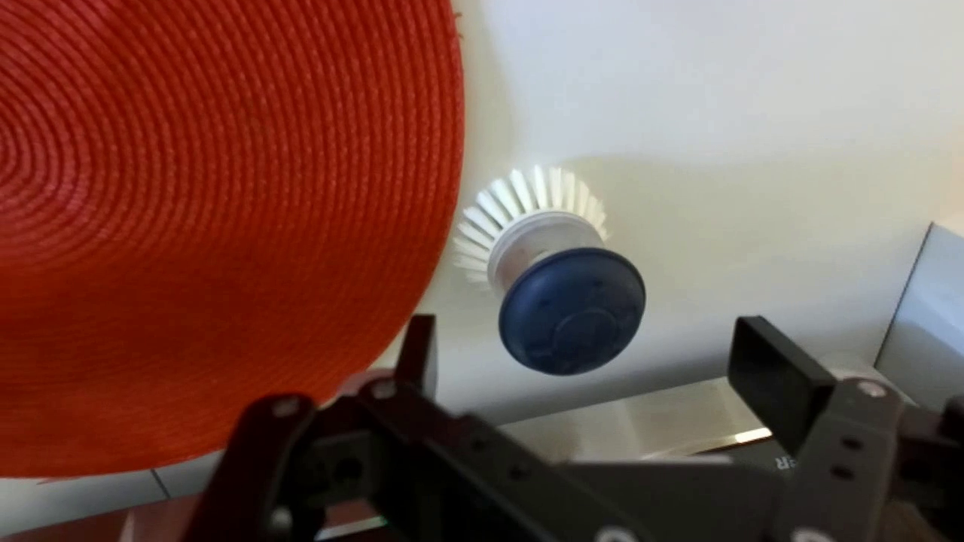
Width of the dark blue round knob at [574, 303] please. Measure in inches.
approx. 2.2 in
